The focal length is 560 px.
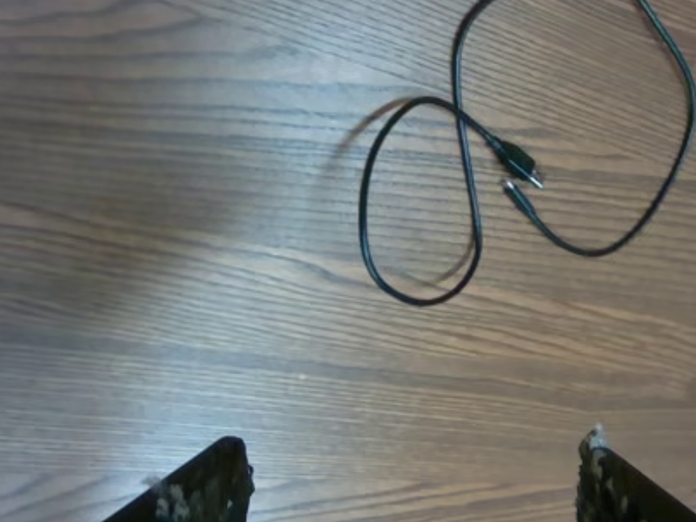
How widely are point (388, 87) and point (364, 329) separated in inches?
6.37

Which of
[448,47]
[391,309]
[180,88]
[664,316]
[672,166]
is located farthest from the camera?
[664,316]

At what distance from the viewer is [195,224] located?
0.35 m

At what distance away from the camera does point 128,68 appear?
1.053ft

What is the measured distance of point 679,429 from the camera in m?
0.49

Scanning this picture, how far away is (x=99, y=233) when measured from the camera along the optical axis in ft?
1.11

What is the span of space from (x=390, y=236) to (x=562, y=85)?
16.3 centimetres

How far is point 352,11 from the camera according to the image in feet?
1.11

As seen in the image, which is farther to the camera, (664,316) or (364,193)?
(664,316)

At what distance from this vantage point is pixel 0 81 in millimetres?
310

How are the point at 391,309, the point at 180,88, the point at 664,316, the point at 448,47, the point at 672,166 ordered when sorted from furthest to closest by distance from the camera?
the point at 664,316 > the point at 672,166 > the point at 391,309 > the point at 448,47 > the point at 180,88

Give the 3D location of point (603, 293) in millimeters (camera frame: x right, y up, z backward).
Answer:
(207, -26, -430)

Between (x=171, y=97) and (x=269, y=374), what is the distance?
181 millimetres

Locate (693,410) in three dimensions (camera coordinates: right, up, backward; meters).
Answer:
(0.327, -0.142, -0.487)

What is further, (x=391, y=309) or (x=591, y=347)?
(x=591, y=347)

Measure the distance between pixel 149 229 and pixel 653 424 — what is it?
45.1 centimetres

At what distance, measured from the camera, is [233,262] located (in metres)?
0.36

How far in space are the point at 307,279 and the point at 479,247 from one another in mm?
123

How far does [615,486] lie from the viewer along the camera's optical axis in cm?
7.4

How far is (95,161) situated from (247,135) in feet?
0.27

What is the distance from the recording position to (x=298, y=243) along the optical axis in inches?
14.36

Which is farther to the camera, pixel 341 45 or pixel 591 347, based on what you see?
pixel 591 347

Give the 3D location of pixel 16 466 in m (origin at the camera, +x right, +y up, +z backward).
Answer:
(-0.196, -0.123, -0.358)
